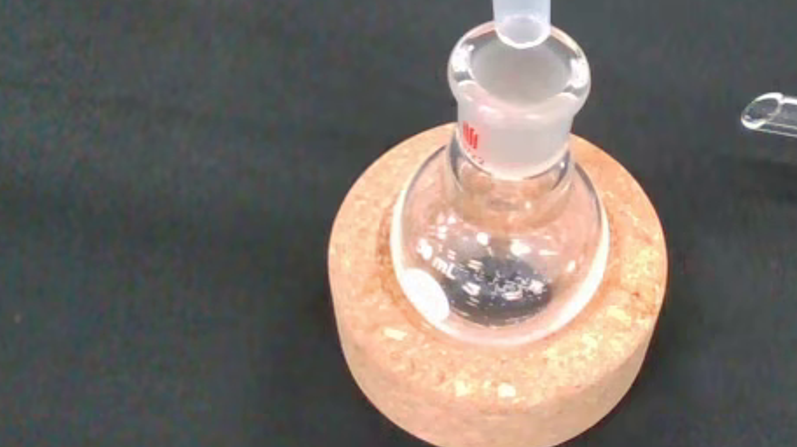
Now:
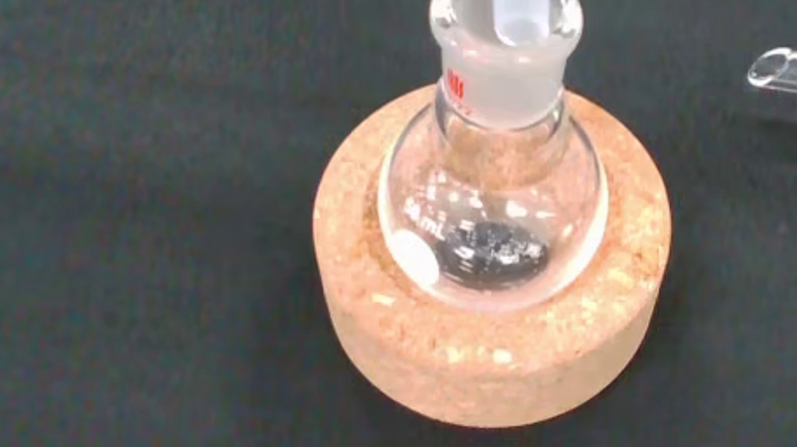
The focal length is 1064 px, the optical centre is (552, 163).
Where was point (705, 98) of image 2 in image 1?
[700, 138]
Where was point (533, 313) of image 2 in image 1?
[537, 349]
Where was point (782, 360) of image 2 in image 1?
[770, 394]
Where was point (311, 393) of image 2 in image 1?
[323, 420]
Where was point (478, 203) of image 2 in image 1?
[484, 240]
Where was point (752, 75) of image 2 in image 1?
[745, 118]
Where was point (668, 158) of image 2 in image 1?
[664, 196]
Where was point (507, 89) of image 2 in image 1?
[518, 143]
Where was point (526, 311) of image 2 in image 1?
[530, 347]
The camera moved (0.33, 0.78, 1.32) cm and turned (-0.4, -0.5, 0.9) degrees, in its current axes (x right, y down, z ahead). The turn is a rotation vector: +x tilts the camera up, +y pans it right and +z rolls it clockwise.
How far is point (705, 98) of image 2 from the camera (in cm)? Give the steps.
Match in image 1: (700, 138)
Lens distortion: small
Without the rotation = (700, 138) rotated by (0.4, 0.5, -0.9) degrees = (709, 128)
Parallax in y = 128 - 98 = 30 px
Pixels from centre = 128 - 163 = -35 px
Depth = (focal length * move down - pixels from centre * move ahead) / parallax = (1064 * 0.78 - (-35) * 1.32) / 30 = (829.92 - (-46.2)) / 30 = 876.12 / 30 = 29.2 cm
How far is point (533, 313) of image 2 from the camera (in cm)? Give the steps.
Match in image 1: (537, 349)
Lens distortion: small
Without the rotation = (537, 349) rotated by (0.4, 0.5, -0.9) degrees = (549, 341)
Parallax in y = 341 - 313 = 28 px
Pixels from centre = 341 - 163 = 178 px
Depth = (focal length * move down - pixels from centre * move ahead) / parallax = (1064 * 0.78 - 178 * 1.32) / 28 = (829.92 - 234.96) / 28 = 594.96 / 28 = 21.2 cm
